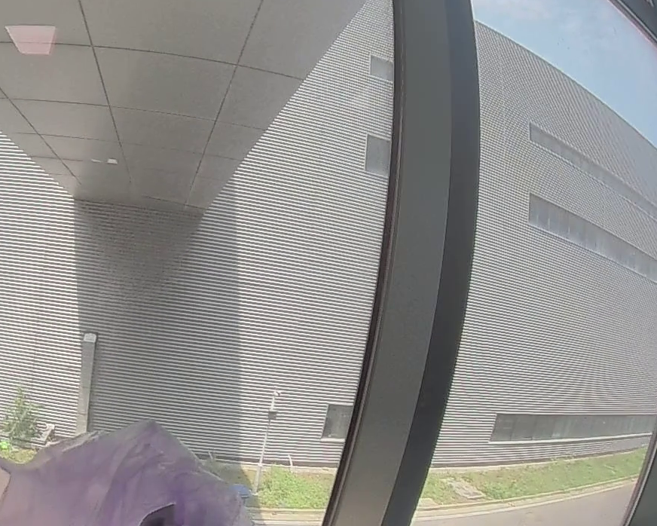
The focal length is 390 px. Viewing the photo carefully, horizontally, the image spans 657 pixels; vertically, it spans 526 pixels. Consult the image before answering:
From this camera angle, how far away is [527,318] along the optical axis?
0.93 metres

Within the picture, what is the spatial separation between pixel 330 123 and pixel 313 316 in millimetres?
398

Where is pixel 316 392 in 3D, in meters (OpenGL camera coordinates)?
(-0.017, -0.264, -0.793)

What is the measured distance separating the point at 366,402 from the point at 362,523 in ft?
0.72

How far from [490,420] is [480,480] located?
15.0 centimetres

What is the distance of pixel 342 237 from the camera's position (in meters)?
0.80

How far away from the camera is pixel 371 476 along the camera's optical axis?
65.0 cm

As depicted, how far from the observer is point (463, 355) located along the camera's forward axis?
2.794 ft

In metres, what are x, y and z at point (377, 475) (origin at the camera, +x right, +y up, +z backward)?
(0.104, -0.355, -0.637)

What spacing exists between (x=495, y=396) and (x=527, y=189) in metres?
0.47

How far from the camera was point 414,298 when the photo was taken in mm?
680

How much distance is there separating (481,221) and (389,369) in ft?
1.27

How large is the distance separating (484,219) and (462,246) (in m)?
0.25

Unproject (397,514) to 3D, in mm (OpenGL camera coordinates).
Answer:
(145, -415, -613)

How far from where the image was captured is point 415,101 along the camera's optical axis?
74.5 centimetres

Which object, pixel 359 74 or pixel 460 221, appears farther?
pixel 359 74

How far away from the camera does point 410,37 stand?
2.528 feet

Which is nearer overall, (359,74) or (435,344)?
(435,344)

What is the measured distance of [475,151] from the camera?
0.68 meters

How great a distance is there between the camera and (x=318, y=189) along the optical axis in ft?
2.62

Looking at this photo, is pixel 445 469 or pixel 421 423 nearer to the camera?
pixel 421 423
